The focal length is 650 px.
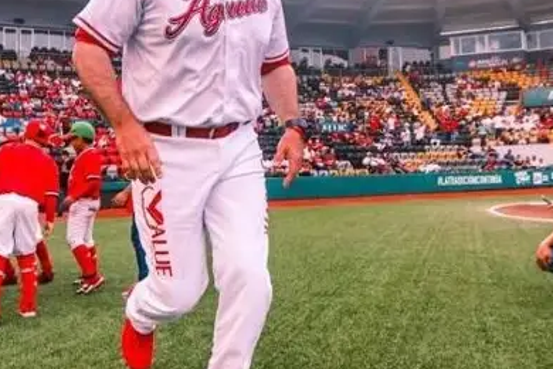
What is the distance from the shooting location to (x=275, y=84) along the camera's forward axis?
333 cm

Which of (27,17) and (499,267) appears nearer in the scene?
(499,267)

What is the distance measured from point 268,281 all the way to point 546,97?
37.4m

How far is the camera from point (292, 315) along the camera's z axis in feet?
17.9

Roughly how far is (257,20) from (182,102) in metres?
0.57

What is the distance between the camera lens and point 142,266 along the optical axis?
20.7 feet

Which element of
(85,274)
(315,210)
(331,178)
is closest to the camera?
(85,274)

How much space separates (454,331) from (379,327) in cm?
52

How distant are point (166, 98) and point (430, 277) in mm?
5038

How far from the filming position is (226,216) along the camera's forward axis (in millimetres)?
2825

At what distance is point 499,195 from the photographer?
86.1ft

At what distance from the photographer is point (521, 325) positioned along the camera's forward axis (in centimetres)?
498

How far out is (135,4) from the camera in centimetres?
274

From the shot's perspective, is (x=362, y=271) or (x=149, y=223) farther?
(x=362, y=271)

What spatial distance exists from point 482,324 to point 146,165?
11.1ft

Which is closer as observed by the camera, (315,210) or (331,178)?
(315,210)

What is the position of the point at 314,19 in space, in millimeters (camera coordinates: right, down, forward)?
(2420, -10691, 41467)

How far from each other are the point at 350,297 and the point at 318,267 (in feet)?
6.62

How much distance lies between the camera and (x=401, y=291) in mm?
6422

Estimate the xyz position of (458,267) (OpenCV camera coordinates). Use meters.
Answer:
(2.08, 0.94, 7.84)

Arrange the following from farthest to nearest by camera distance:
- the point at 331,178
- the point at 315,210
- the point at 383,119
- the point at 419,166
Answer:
the point at 383,119, the point at 419,166, the point at 331,178, the point at 315,210

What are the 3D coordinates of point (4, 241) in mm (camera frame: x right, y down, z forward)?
(-2599, 551, 6105)

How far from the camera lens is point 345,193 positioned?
26.3m
